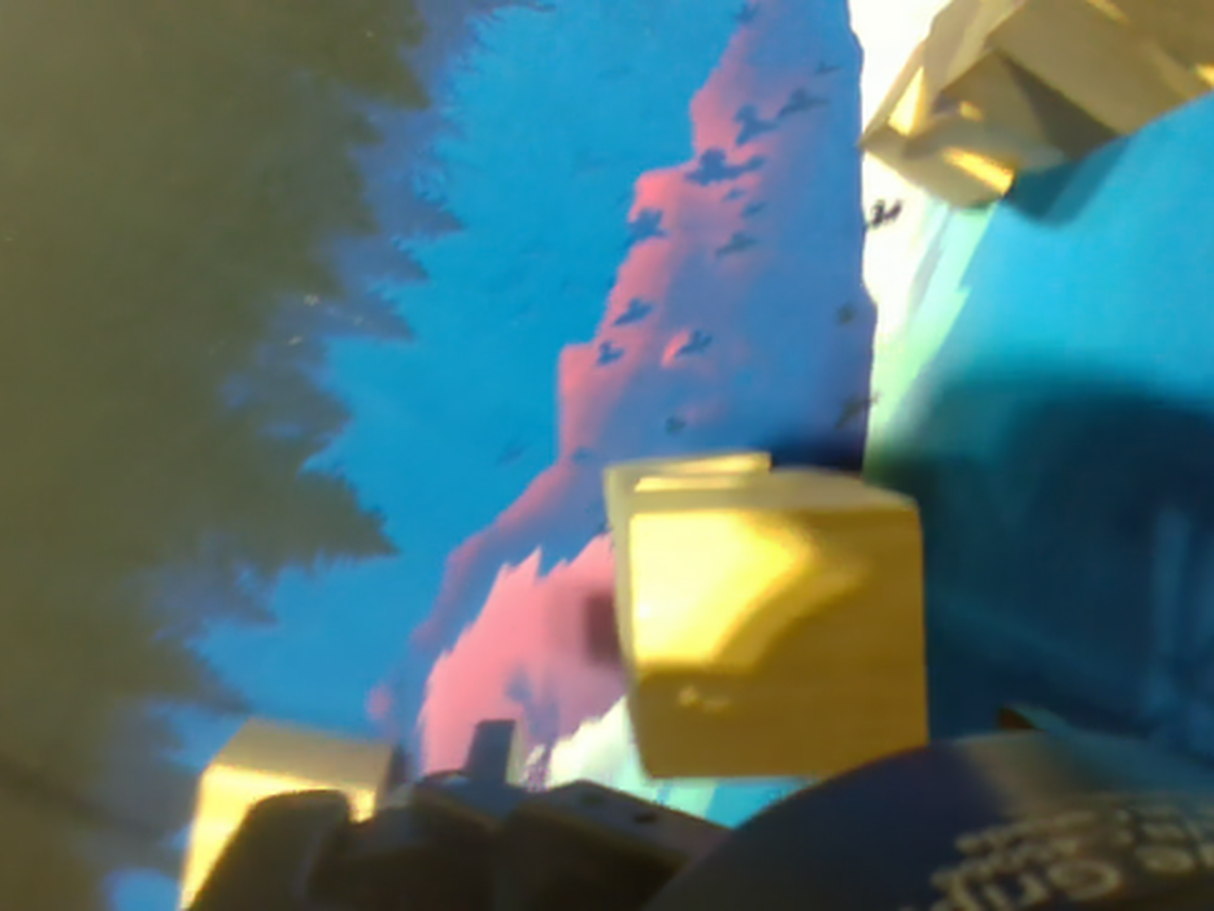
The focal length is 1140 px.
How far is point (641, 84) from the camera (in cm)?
45.5
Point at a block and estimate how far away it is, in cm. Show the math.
Position in the image: (772, 557)
Edges: (631, 630), (922, 618)
Size in pixels = sqrt((922 - 631)^2 + (630 - 618)^2) = 291 px
Physical size: about 6.0 cm
Depth = focal length * physical size / size in pixels = 1140 * 6.0 / 291 = 23.5 cm
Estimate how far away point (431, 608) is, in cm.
46.7
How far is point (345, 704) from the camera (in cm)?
46.9
